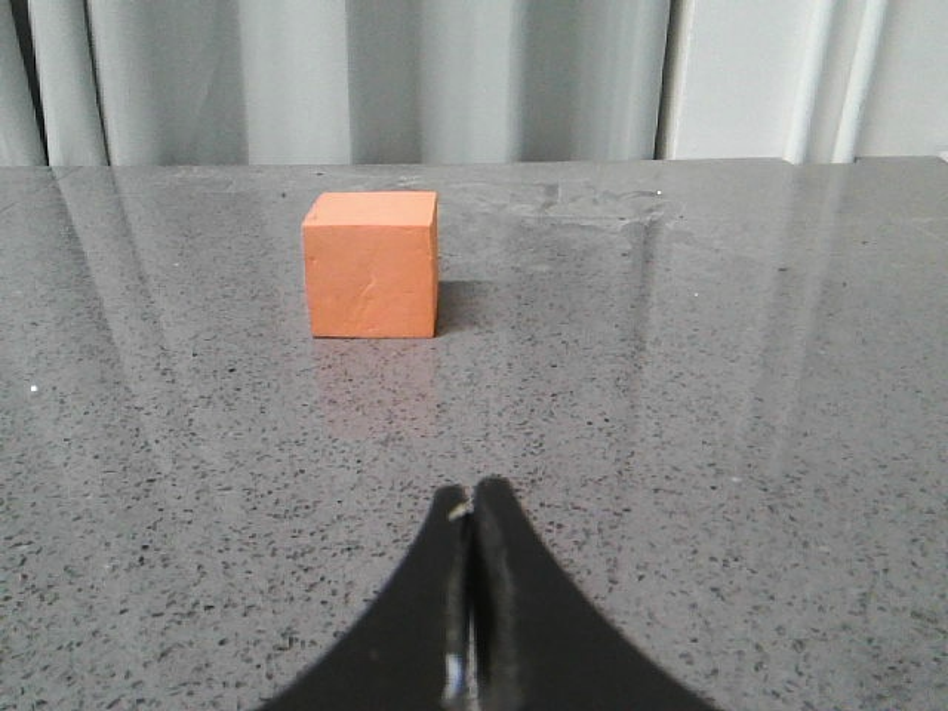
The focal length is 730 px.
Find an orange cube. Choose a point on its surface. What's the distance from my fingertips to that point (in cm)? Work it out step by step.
Where the fingertips would meet: pixel (487, 538), depth ≈ 11.7 cm
Orange cube: pixel (374, 262), depth ≈ 34.8 cm
Ahead = object depth - fingertip depth = 34.8 - 11.7 = 23.1 cm
Right of the fingertips ≈ -4.8 cm
Down from the fingertips ≈ -6.8 cm
Straight-line distance = √(ahead² + right² + down²) = √(23.1² + (-4.8)² + (-6.8)²) = 24.6 cm
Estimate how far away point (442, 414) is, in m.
0.302
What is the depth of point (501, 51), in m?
0.668
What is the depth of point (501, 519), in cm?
9.8
